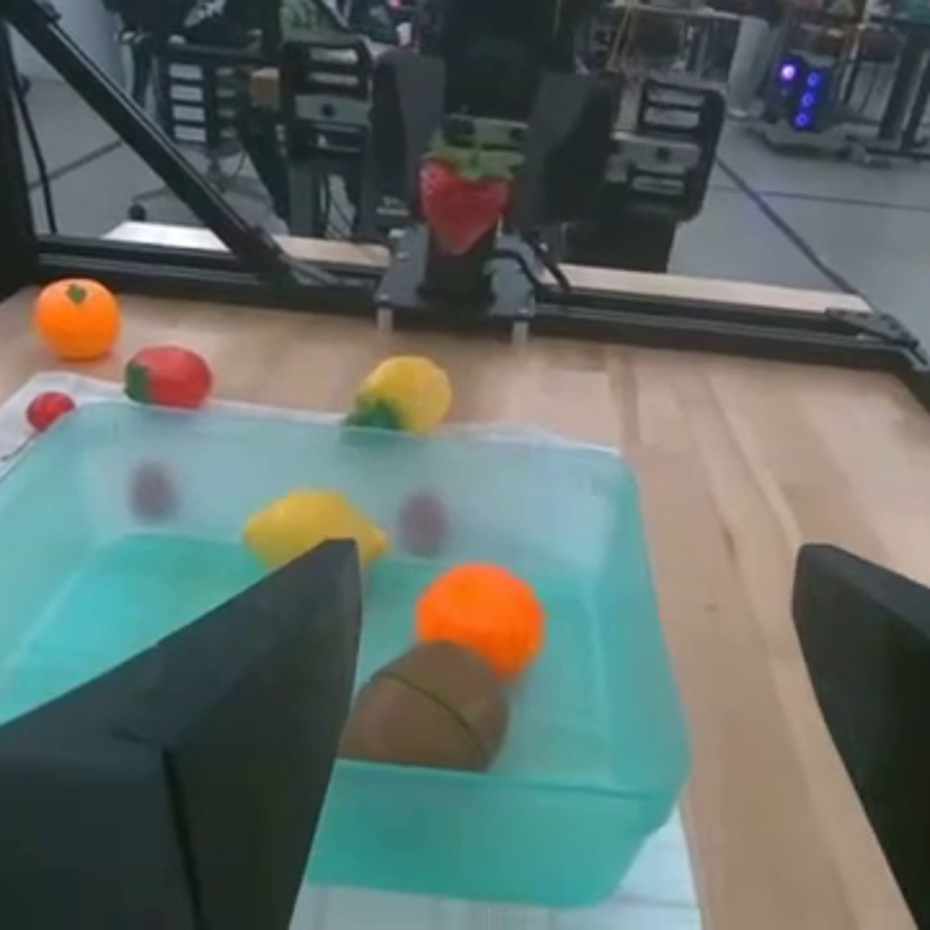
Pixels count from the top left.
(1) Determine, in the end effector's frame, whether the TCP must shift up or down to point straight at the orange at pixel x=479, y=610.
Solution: down
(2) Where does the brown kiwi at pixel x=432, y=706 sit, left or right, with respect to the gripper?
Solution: left
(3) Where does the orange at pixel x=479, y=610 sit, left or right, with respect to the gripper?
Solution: left
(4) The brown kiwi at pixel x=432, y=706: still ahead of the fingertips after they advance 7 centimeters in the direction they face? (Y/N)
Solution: Y
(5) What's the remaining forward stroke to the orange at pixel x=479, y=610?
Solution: around 0.192 meters
